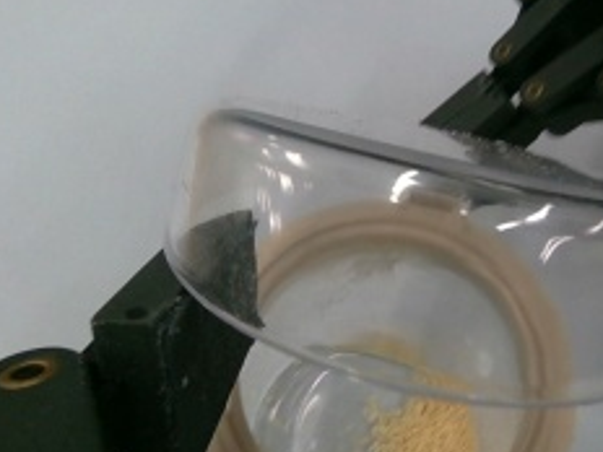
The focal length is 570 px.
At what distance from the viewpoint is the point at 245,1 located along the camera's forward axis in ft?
1.03

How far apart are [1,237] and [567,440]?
22.3cm

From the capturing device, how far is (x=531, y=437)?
0.11 metres

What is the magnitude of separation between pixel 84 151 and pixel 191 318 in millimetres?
206

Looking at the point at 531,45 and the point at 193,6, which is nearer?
the point at 531,45

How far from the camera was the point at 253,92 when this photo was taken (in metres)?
0.28

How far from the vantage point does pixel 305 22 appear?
305 millimetres

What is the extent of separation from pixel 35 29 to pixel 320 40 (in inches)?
5.54

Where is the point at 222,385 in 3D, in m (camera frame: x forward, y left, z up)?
(0.090, 0.012, -0.025)

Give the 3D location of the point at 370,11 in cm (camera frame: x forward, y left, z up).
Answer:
(30.8, -3.8, 11.7)

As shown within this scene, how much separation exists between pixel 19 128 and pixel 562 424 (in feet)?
0.84

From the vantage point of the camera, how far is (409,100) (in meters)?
0.28

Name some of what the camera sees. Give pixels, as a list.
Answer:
- clear domed lid (430, 274)

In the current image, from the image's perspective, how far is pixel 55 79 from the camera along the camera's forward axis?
288mm

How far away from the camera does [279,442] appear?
198 millimetres

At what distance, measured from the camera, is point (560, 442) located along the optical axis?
105mm

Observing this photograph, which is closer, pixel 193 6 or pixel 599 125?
pixel 599 125

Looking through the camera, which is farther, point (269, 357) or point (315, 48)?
point (315, 48)
